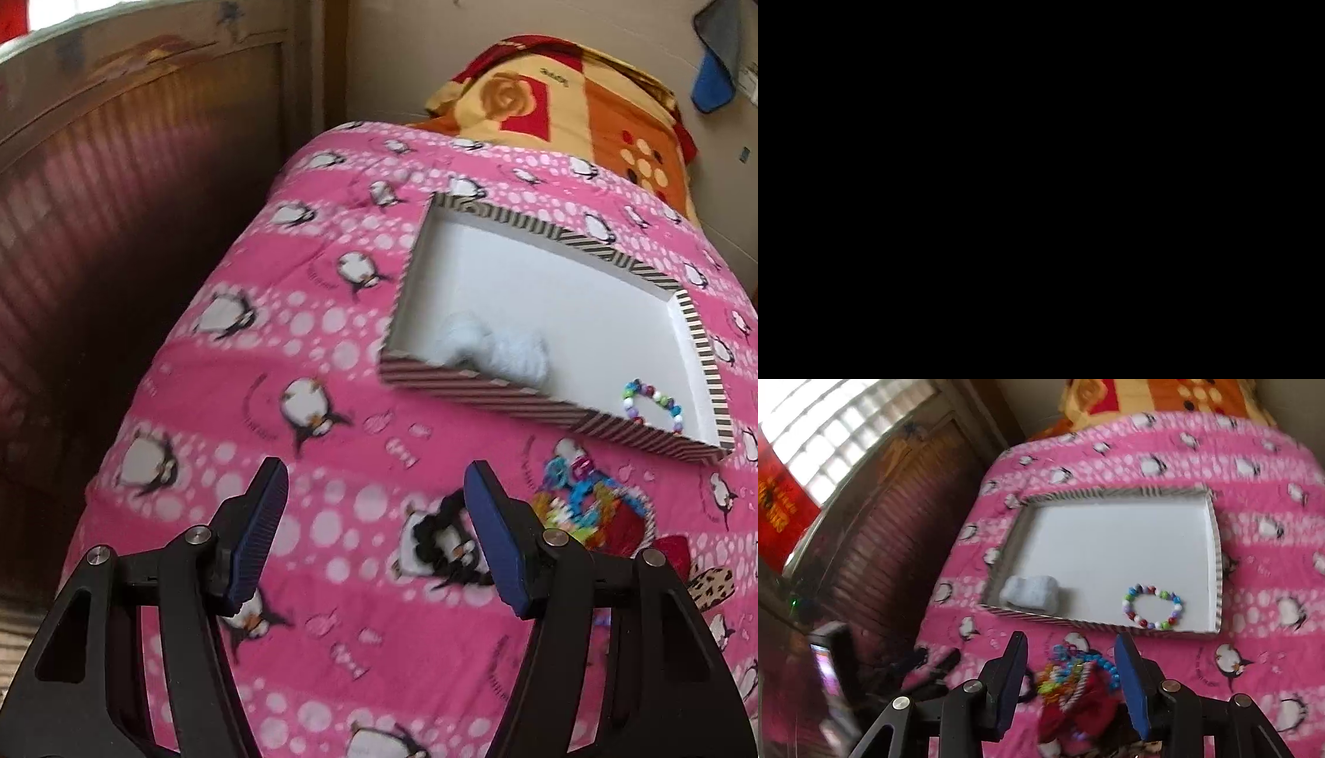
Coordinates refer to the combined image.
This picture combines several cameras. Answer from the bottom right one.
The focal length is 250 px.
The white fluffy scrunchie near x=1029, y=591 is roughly 48 millimeters across.
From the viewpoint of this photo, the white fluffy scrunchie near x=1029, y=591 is 331 millimeters away.
